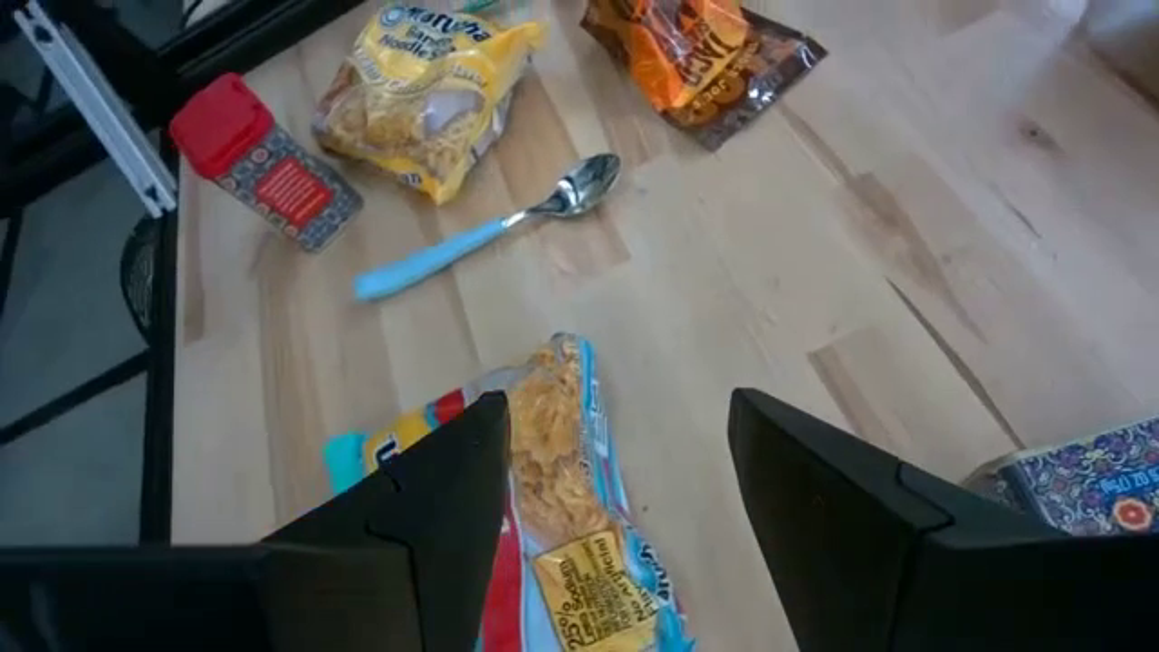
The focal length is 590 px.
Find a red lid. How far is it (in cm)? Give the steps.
Pixel: (223, 120)
Edges: (186, 155), (252, 93)
Size in pixels = √((252 - 186)² + (155 - 93)²) = 91 px
Real size ≈ 4.5 cm
Distance = focal length · real size / size in pixels = 590 · 4.5 / 91 = 29.2 cm
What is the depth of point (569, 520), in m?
0.192
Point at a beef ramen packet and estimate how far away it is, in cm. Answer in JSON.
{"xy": [714, 60], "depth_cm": 30.4}
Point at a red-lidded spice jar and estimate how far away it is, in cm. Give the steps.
Pixel: (243, 153)
Edges: (235, 194), (291, 137)
Size in pixels = √((291 - 235)² + (194 - 137)²) = 80 px
Real size ≈ 4.1 cm
Distance = focal length · real size / size in pixels = 590 · 4.1 / 80 = 30.2 cm
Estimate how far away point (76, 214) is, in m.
2.094
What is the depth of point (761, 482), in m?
0.102
